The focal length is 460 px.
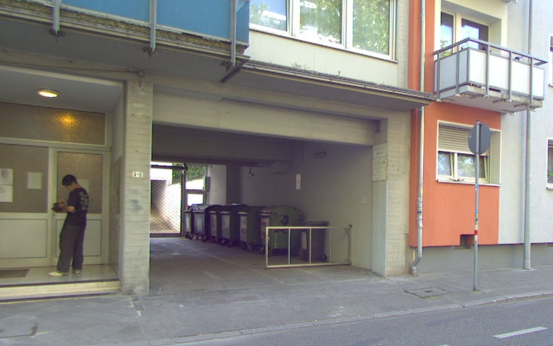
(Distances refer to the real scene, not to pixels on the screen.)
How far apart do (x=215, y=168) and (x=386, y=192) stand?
12.0 meters

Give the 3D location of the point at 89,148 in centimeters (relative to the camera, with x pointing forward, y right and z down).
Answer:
(997, -376, -46)

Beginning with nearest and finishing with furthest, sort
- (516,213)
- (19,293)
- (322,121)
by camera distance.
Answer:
(19,293) → (322,121) → (516,213)

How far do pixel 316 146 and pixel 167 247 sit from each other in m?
5.60

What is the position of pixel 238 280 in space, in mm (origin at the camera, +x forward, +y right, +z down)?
(8652, -691, 1941)

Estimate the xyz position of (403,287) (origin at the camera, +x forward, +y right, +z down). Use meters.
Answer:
(8.49, 2.45, 2.12)

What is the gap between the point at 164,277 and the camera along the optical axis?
8744 millimetres

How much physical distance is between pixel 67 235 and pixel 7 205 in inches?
69.9

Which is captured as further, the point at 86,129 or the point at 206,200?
the point at 206,200

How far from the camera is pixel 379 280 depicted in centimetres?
911

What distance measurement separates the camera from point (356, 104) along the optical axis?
9.72 meters

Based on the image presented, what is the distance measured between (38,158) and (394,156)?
7192 millimetres

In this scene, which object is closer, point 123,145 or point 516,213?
point 123,145

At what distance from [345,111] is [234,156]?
5.85 metres

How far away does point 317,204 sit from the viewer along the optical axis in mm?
12925

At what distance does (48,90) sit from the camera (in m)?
8.60

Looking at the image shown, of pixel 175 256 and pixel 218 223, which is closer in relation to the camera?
pixel 175 256

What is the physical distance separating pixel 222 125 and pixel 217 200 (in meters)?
11.4

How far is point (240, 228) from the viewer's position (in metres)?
15.0

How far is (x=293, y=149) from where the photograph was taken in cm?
1468

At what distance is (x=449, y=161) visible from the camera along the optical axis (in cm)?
1094

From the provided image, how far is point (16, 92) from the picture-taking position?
9.23 metres

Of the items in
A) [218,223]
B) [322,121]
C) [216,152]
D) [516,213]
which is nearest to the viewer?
[322,121]
